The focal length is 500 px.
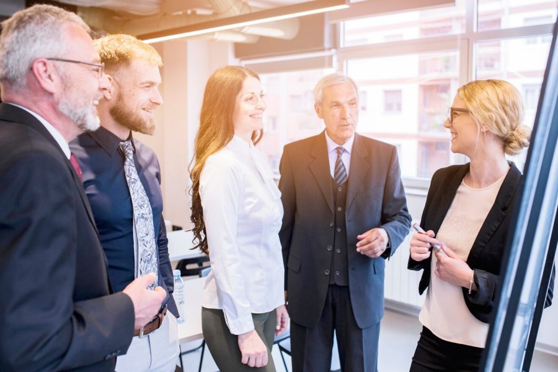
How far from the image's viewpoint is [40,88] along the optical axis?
121cm

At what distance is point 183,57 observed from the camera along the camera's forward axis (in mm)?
6910

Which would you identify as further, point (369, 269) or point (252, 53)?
point (252, 53)

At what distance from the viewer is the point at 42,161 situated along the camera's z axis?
109 centimetres

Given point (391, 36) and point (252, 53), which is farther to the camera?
point (252, 53)

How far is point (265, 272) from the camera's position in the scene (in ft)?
6.59

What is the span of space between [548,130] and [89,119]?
1.06 m

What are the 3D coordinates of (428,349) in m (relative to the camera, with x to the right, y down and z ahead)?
(0.62, 0.68, 2.05)

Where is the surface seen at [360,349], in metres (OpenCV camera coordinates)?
(0.40, 0.81, 2.44)

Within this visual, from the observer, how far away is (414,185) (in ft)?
17.3

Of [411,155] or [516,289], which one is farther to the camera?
[411,155]

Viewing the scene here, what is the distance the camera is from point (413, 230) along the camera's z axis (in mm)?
4570

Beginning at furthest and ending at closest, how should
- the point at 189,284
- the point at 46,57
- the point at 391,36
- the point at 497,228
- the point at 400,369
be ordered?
the point at 391,36 → the point at 400,369 → the point at 189,284 → the point at 497,228 → the point at 46,57

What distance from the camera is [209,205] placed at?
1.88 metres

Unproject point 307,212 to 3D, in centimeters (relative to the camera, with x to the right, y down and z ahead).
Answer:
(15, 14, 255)

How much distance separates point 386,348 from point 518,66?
9.18 feet

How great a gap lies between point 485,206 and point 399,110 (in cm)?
365

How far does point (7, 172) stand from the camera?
107cm

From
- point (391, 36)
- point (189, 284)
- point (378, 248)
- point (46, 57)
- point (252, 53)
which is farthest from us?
point (252, 53)

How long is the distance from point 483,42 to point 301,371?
3571 millimetres

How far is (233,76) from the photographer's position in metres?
2.10

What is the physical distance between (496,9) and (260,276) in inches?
150

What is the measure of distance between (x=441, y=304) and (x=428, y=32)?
3.71 metres
